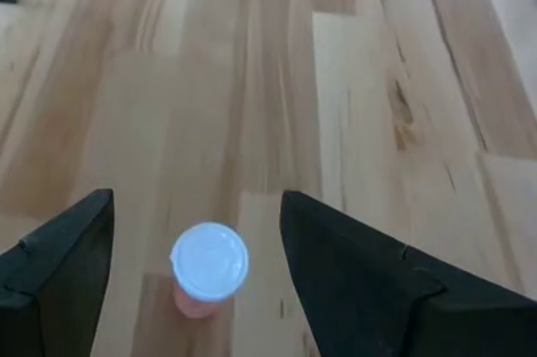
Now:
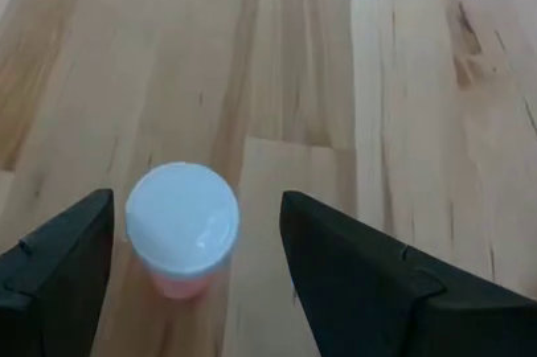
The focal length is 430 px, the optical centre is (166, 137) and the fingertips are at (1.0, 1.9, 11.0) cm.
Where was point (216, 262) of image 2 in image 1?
[230, 292]
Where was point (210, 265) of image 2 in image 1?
[226, 294]
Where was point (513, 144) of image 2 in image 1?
[437, 195]
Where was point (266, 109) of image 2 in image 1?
[255, 168]
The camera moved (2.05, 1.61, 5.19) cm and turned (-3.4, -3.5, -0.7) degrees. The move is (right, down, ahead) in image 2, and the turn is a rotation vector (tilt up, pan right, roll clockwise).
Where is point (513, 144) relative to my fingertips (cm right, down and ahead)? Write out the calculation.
Match in image 1: (437, 195)
Lens distortion: small
With the camera's turn undone = (437, 195) rotated by (3.4, 3.5, 0.7) degrees = (473, 175)
Parallax in x = 473 - 513 = -40 px
Pixels from centre = 473 - 166 = 307 px
Depth = (focal length * move right - pixels from centre * move ahead) / parallax = (430 * 2.05 - 307 * 5.19) / (-40) = (881.5 - 1593.33) / (-40) = -711.83 / (-40) = 17.8 cm
Right of the camera ≈ 14.6 cm
Down from the camera ≈ 0.3 cm
Offset = (right, down, depth) - fingertips = (14.6, 0.3, 17.8) - (1.0, 1.9, 11.0) = (13.6, -1.6, 6.8) cm
Is that point where the fingertips would close? no
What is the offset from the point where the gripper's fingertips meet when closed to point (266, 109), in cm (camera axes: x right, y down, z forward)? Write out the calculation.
Match in image 1: (255, 168)
Lens distortion: small
With the camera's turn undone = (255, 168) rotated by (3.4, 3.5, 0.7) degrees = (282, 144)
Parallax in y = 144 - 109 = 35 px
Pixels from centre = 144 - 137 = 7 px
Depth = (focal length * move down - pixels from centre * move ahead) / parallax = (430 * 1.61 - 7 * 5.19) / 35 = (692.3 - 36.33) / 35 = 655.97 / 35 = 18.7 cm
Right of the camera = (x - centre x) * depth / focal length = (266 - 166) * 18.7 / 430 = 4.3 cm
Down from the camera = (y - centre y) * depth / focal length = (109 - 137) * 18.7 / 430 = -1.2 cm
Offset = (right, down, depth) - fingertips = (4.3, -1.2, 18.7) - (1.0, 1.9, 11.0) = (3.3, -3.1, 7.7) cm
Is that point where the fingertips would close? no
